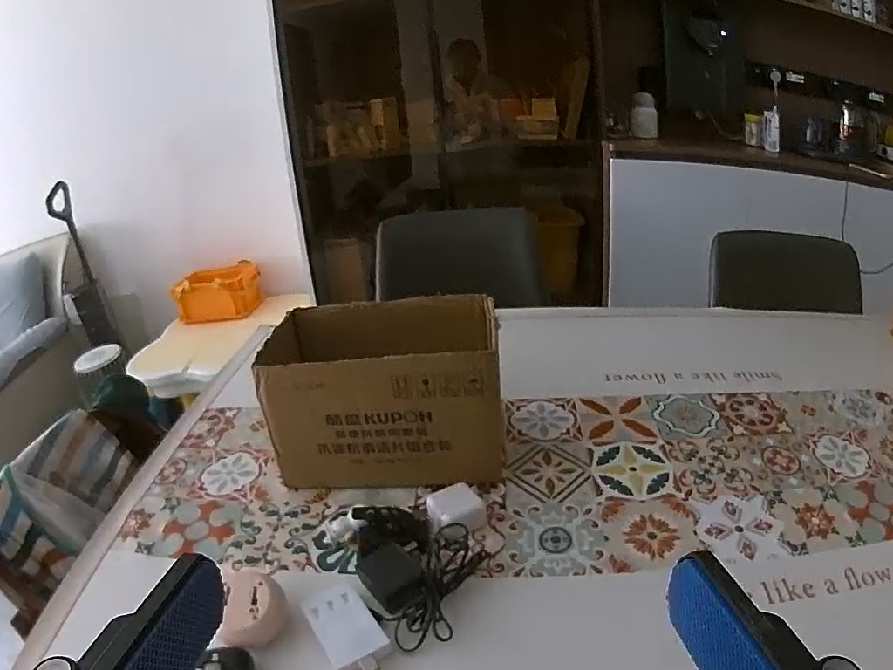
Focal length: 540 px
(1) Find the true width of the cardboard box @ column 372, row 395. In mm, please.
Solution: Roughly 223 mm
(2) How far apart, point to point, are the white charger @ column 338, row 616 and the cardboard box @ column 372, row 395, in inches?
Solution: Roughly 7.6 in
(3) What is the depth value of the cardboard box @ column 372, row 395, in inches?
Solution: Roughly 18.8 in
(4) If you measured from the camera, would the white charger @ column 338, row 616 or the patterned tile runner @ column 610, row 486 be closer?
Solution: The white charger
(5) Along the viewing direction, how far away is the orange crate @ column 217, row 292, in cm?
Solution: Roughly 166.5 cm
